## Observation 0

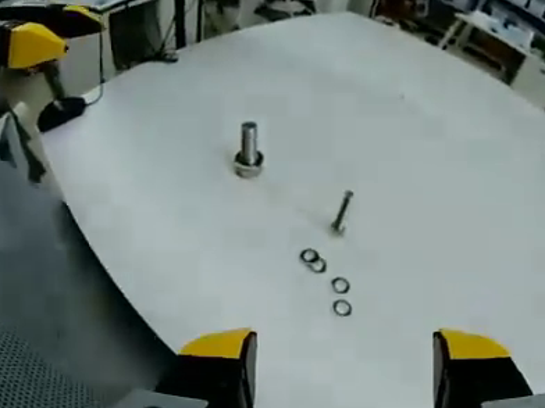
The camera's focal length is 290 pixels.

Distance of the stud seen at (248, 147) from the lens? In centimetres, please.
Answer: 33.7 cm
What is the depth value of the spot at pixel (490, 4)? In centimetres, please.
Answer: 293.5 cm
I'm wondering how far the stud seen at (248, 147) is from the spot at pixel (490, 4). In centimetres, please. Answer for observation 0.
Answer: 532.1 cm
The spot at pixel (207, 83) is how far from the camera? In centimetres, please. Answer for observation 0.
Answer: 51.1 cm
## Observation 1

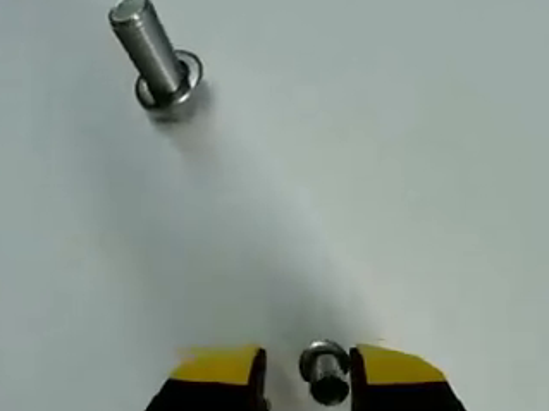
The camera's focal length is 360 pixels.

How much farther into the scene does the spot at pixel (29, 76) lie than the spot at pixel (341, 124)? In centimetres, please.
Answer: 4.3 cm
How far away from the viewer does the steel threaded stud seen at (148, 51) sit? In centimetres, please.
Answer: 13.8 cm
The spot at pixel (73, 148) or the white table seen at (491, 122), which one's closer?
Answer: the white table seen at (491, 122)
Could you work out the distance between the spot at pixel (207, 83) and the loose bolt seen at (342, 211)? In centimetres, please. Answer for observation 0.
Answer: 37.5 cm
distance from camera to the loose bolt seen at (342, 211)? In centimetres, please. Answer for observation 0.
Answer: 29.1 cm
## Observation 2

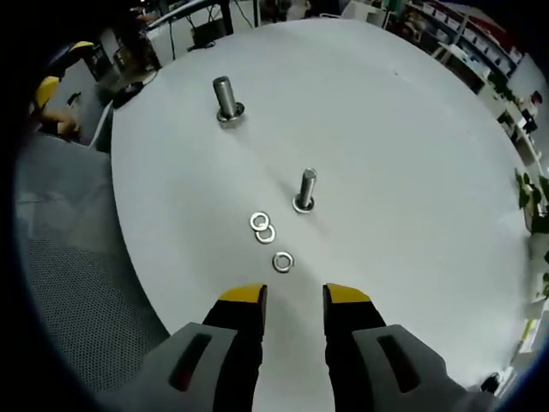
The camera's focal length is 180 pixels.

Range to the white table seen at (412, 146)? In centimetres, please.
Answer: 20.1 cm
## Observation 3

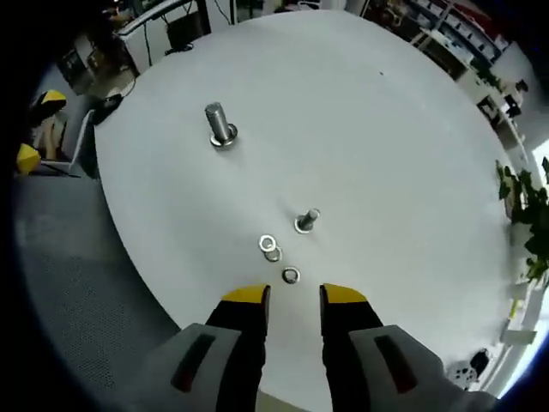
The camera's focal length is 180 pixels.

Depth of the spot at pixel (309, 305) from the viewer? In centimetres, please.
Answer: 17.7 cm
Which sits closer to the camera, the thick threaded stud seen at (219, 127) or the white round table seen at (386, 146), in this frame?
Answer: the thick threaded stud
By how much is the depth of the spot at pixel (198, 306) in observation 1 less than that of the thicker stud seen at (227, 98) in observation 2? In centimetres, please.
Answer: 2.3 cm
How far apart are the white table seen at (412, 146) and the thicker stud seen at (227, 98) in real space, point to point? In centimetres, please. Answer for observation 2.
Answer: 24.7 cm
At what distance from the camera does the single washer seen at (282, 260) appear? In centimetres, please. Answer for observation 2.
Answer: 15.6 cm
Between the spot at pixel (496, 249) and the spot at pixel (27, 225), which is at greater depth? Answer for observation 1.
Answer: the spot at pixel (27, 225)
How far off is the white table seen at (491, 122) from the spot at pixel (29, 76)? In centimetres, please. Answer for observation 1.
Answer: 29.6 cm
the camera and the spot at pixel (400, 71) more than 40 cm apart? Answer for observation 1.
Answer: no
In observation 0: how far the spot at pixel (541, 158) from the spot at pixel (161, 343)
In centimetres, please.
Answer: 78.9 cm
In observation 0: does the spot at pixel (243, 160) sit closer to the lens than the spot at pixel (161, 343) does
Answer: no
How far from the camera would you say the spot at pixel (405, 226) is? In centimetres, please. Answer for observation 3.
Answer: 20.7 cm
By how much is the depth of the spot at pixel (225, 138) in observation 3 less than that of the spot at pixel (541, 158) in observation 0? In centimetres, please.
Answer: 25.9 cm
